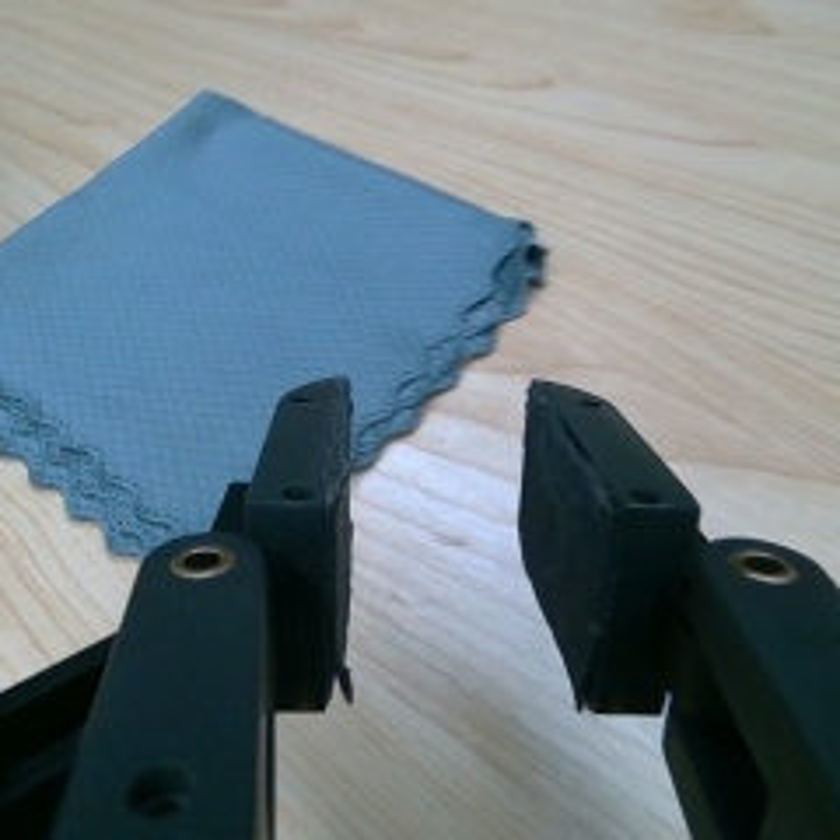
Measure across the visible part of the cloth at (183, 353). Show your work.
True size ≈ 12.5 cm
Edges: (29, 469), (414, 182)
Size in the image = √((414 − 29)² + (469 − 182)²) = 480 px
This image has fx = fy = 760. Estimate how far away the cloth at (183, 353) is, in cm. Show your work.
Distance from the camera = focal length × true size / size in the image = 760 × 12.5 / 480 = 19.8 cm
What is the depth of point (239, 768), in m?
0.05
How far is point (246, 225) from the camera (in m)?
0.21
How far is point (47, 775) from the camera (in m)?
0.06
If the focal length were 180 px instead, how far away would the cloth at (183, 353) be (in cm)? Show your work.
Distance from the camera = focal length × true size / size in the image = 180 × 12.5 / 480 = 4.7 cm
